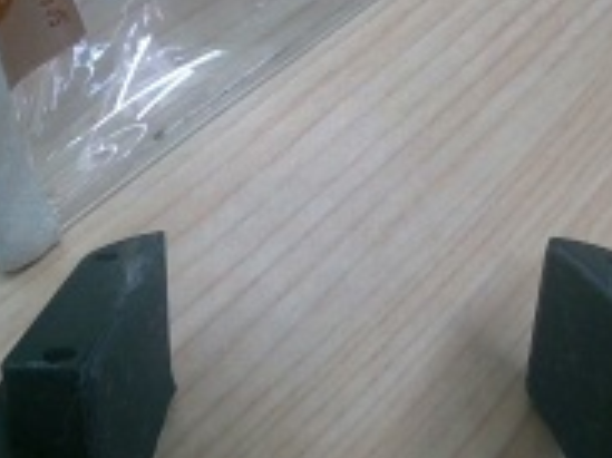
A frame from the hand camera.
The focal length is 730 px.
Q: Give me the depth of the spot at pixel (85, 132). Measure in millimeters. No need to be exact.
A: 130
Q: Camera-to-spot at pixel (48, 265) range? Measure in millimeters. No need to be exact.
A: 115
Q: What's the distance from my viewpoint to the spot at pixel (392, 158)? Measure in millimeters. No need to be exact.
A: 129
Q: Looking at this photo, what's the depth of the spot at pixel (81, 145)? Measure in millimeters. No need to be exact.
A: 128
Q: how far away is the spot at pixel (386, 232) from the camera in this shot
Measure in millimeters. No need to be exact.
A: 121
Q: How far from the camera would you say the spot at pixel (188, 332) is? Measure in millimeters. No need to be exact.
A: 110
Q: What distance separates the spot at pixel (212, 335) from the camera? Measure in millimeters. No need to be exact.
A: 110
